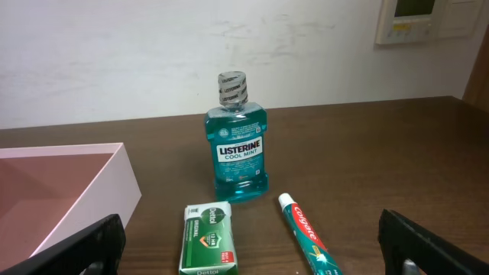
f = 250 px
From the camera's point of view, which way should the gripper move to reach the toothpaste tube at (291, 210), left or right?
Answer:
Right.
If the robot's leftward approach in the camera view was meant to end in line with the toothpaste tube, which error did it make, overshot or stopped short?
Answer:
Overshot.
